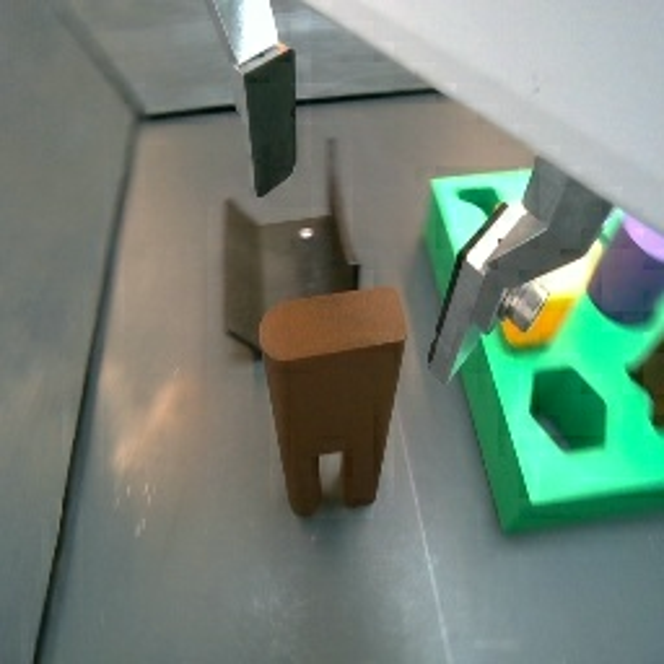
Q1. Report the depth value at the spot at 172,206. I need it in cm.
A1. 43.6 centimetres or so.

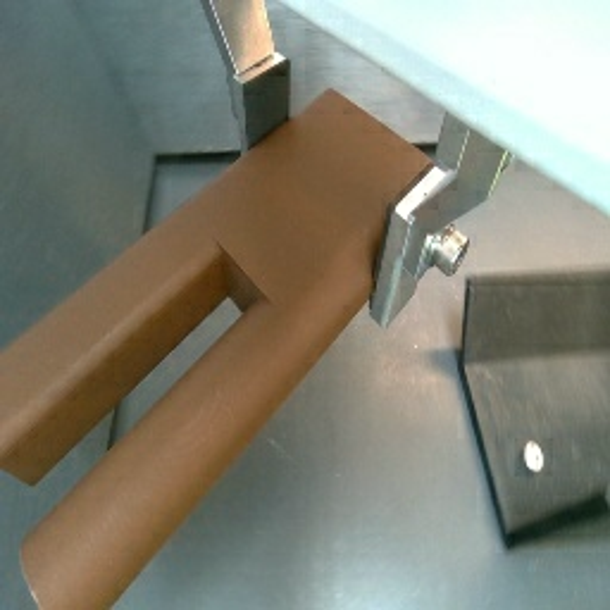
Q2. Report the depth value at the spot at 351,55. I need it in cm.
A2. 28.8 centimetres or so.

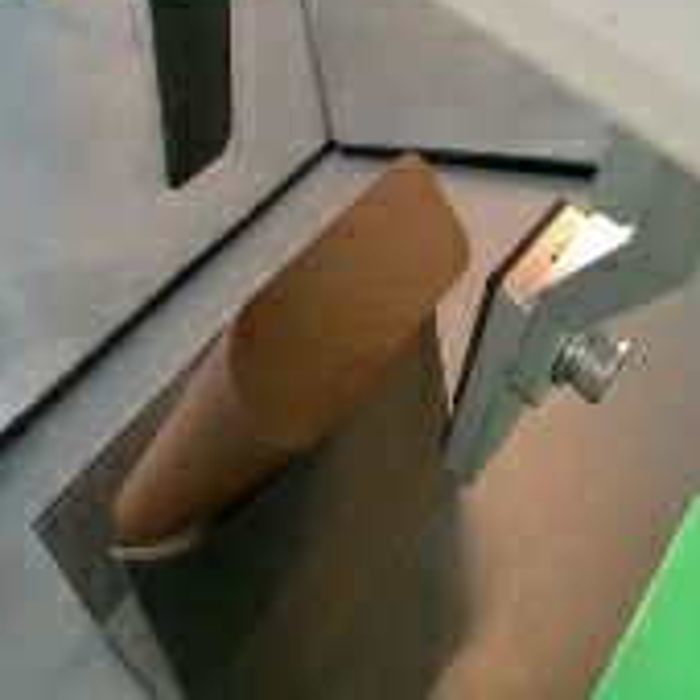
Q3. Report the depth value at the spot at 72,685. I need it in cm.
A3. 22.0 centimetres or so.

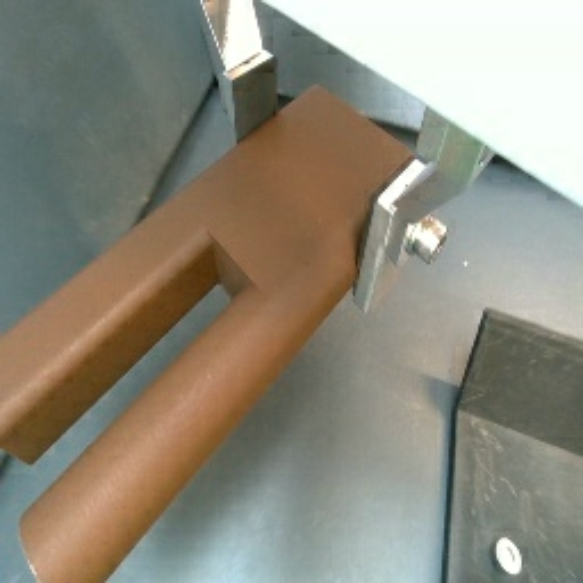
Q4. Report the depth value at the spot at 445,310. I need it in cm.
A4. 21.0 centimetres or so.

